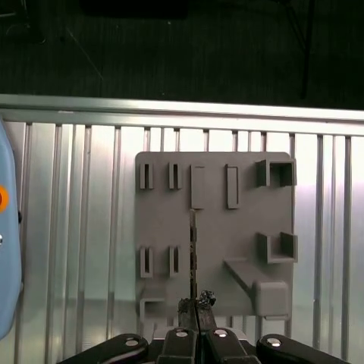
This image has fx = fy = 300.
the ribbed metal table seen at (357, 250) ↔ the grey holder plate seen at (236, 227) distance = 171 millimeters
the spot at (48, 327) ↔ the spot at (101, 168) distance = 221 millimeters
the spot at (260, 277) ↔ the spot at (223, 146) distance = 183 millimeters
